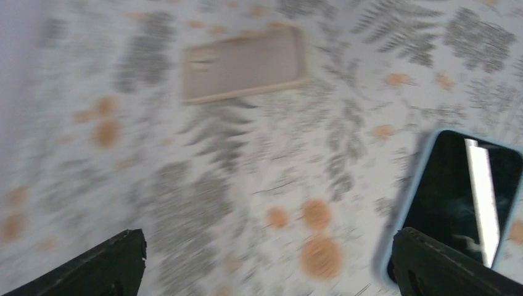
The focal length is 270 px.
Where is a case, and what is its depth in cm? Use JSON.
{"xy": [243, 64], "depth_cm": 32.4}
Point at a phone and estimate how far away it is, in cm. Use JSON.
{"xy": [459, 198], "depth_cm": 23.2}
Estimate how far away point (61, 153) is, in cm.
36.5
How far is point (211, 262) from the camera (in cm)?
27.8
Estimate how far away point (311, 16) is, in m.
0.317
